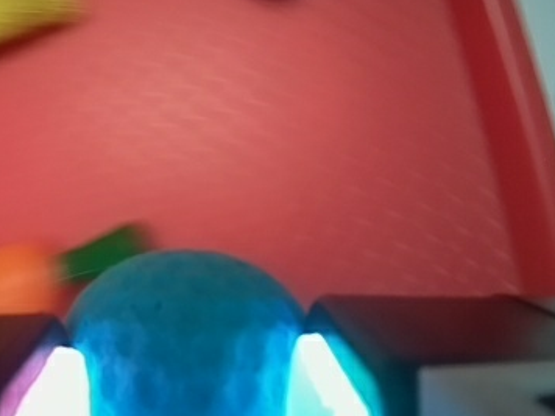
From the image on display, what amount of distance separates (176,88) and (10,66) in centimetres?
6.2

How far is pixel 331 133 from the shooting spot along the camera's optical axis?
0.626 ft

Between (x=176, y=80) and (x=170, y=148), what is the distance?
0.025m

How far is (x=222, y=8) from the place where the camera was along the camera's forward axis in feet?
0.596

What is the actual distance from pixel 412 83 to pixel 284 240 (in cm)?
7.3

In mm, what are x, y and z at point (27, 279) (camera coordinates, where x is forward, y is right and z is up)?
(161, -82, -25)

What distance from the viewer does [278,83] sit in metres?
0.187

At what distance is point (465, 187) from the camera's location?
19.9cm

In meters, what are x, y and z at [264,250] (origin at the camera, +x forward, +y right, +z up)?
(0.189, -0.004, -0.015)

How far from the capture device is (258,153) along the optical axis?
0.613 feet

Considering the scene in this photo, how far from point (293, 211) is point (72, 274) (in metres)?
0.081

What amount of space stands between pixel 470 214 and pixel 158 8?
13.5 cm

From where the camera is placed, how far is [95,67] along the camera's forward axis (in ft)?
0.574

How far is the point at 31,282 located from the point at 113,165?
4.9cm

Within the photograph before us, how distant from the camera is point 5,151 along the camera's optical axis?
0.171m

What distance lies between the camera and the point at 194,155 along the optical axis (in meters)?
0.183

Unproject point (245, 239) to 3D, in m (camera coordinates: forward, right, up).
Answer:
(0.188, -0.011, -0.011)

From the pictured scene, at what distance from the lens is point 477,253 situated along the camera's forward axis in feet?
0.663
